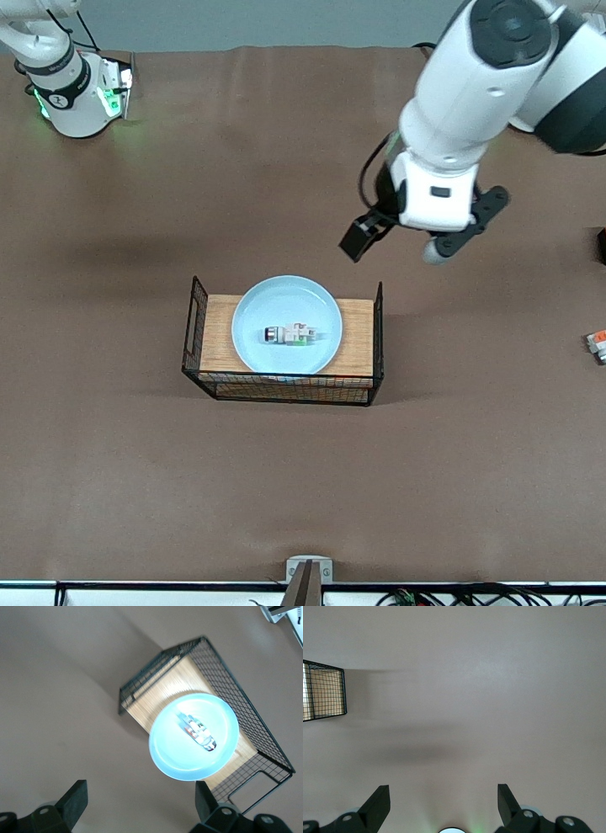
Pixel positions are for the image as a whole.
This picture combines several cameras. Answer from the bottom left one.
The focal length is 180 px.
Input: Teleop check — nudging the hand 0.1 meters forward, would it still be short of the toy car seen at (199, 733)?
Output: Yes.
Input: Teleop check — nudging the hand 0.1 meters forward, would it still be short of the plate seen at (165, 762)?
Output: Yes.
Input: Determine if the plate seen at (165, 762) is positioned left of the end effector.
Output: No.
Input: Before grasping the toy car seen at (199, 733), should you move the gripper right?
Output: Yes.
